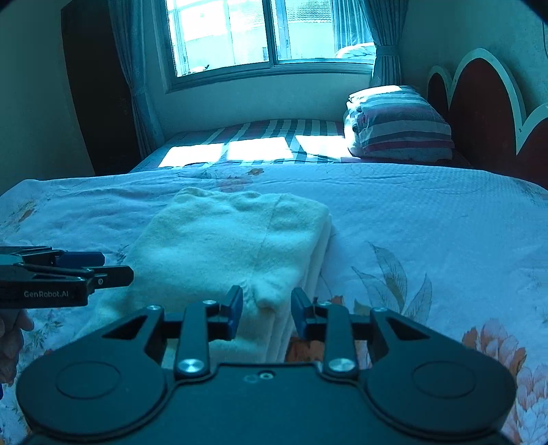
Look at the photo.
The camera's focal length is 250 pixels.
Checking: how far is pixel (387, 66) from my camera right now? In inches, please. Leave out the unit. 51.9
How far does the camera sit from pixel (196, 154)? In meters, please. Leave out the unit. 1.416
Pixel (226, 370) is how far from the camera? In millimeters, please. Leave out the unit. 56
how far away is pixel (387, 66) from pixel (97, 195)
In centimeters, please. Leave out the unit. 178.8
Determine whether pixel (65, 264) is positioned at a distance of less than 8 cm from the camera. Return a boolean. false
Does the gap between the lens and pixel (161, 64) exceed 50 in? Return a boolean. true
